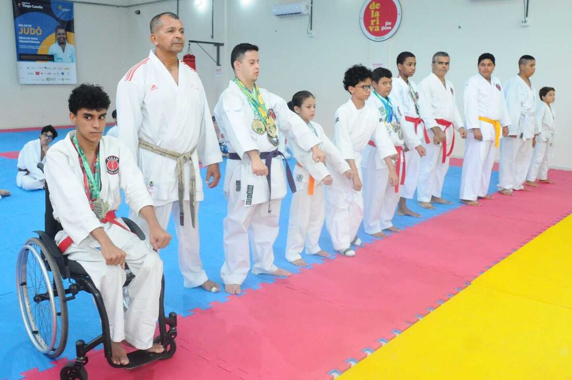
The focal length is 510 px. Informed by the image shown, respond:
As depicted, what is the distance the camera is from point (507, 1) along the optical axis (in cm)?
796

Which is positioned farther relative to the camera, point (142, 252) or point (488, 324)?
point (488, 324)

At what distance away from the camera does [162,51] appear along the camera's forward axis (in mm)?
2787

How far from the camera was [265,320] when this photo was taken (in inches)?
109

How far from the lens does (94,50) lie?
45.8 ft

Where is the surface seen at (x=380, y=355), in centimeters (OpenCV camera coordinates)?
(45, 79, 241)

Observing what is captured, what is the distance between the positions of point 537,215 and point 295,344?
363 cm

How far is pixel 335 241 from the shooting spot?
3.94 metres

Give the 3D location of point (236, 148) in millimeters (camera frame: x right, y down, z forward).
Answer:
(-297, -248, 3059)

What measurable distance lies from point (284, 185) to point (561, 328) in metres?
1.80

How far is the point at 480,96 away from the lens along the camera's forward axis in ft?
18.3

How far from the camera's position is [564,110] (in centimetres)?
777

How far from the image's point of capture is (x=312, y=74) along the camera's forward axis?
10.6m

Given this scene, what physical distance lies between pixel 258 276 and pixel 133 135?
4.33ft

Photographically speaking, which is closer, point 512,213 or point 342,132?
point 342,132

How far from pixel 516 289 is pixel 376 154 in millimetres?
1625

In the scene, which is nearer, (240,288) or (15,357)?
(15,357)

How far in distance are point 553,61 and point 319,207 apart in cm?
581

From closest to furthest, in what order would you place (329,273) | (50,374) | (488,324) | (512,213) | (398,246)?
1. (50,374)
2. (488,324)
3. (329,273)
4. (398,246)
5. (512,213)

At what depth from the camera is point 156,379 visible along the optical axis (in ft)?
7.20

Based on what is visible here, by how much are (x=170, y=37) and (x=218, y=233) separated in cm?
214

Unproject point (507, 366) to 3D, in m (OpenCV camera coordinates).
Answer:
(1.02, 0.82, 2.34)

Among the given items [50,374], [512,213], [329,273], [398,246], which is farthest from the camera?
[512,213]
